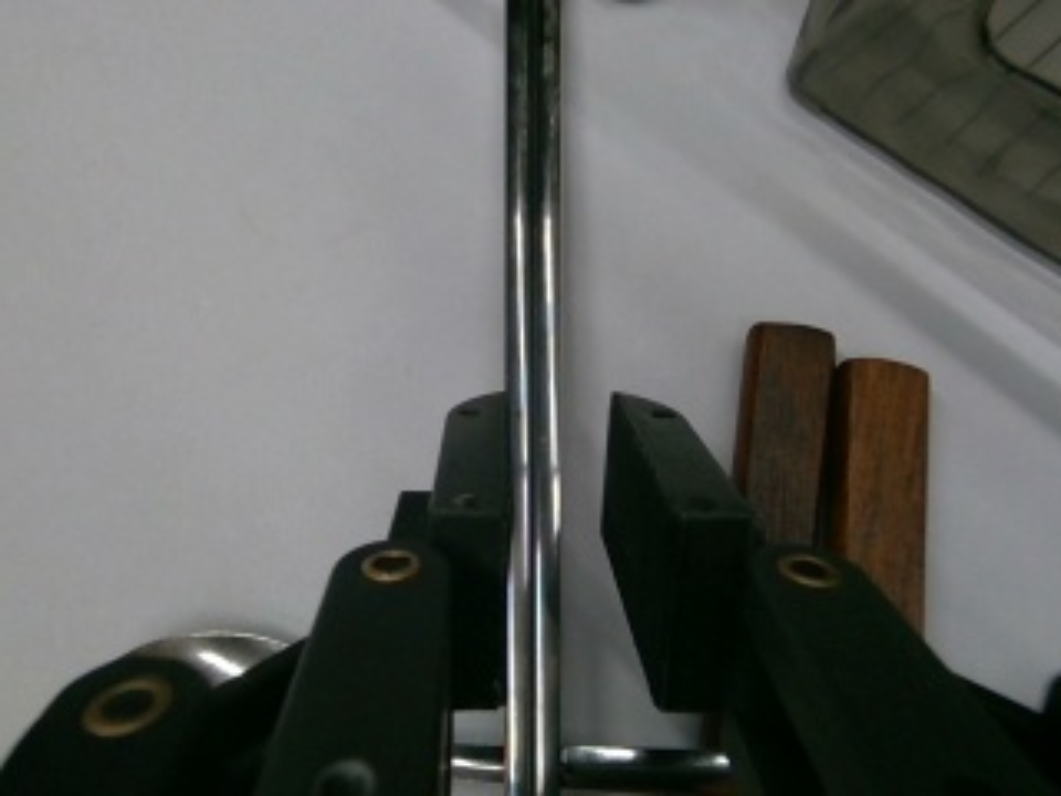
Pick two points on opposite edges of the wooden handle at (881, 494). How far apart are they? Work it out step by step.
True size ≈ 1.5 cm
Endpoints: (833, 494), (926, 494)
Size in the image = 926 - 833 = 93 px
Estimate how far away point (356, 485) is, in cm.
13.7
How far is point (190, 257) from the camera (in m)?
0.163
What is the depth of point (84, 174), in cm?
17.7
